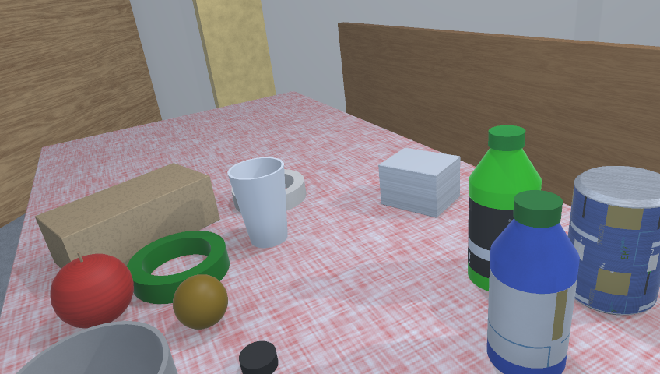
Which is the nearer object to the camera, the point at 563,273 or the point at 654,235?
the point at 563,273

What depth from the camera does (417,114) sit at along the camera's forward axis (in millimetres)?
1088

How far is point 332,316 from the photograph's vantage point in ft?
1.43

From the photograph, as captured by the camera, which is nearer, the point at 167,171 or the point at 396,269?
the point at 396,269

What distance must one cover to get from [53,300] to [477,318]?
0.39m

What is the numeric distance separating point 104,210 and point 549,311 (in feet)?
1.57

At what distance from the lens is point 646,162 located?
63.8 centimetres

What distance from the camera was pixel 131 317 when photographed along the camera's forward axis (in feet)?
1.54

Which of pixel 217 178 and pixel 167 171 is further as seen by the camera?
pixel 217 178

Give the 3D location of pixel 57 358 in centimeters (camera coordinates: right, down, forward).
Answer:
(-16.5, 10.4, 28.3)

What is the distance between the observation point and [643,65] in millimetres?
606

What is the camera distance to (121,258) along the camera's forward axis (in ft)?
1.81

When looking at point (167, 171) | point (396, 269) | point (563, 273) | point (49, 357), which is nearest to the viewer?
point (49, 357)

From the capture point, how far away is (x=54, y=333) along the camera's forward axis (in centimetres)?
46.1

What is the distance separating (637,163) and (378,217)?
0.38 m

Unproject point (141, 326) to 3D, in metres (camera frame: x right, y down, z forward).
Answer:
(-0.116, 0.086, 0.288)

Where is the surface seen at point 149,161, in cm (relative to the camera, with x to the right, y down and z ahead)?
(-34.7, -4.9, 89.7)

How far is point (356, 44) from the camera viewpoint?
1.25m

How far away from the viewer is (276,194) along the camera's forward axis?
535 millimetres

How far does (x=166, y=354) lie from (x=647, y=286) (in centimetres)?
37.0

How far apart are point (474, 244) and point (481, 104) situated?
522 mm

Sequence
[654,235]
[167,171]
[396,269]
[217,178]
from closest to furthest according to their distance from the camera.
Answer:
[654,235]
[396,269]
[167,171]
[217,178]

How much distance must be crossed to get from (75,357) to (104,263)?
6.71 inches
